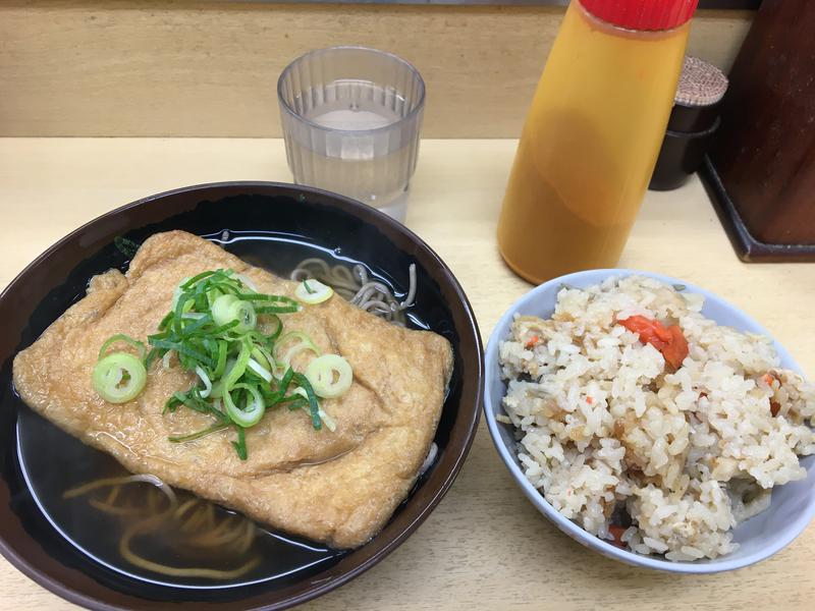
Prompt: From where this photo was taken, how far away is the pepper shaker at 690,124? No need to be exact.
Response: Estimated at 0.45 metres.

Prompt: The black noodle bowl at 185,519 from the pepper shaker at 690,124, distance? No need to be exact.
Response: Straight line: 0.31 metres.

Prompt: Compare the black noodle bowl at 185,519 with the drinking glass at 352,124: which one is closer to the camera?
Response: The closer one is the black noodle bowl.

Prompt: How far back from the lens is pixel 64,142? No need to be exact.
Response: Around 0.50 metres.

